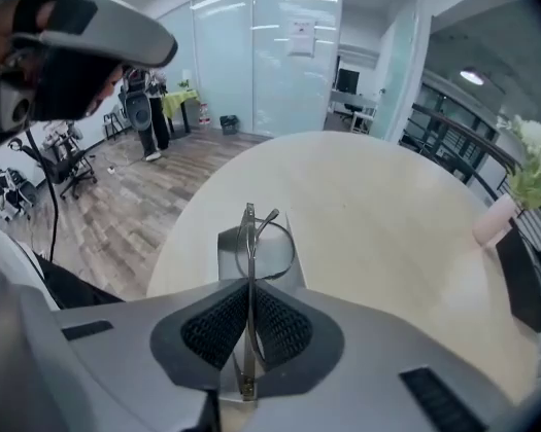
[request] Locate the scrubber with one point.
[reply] I can't spot any scrubber.
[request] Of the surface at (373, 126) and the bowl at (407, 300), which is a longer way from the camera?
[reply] I don't see a bowl.
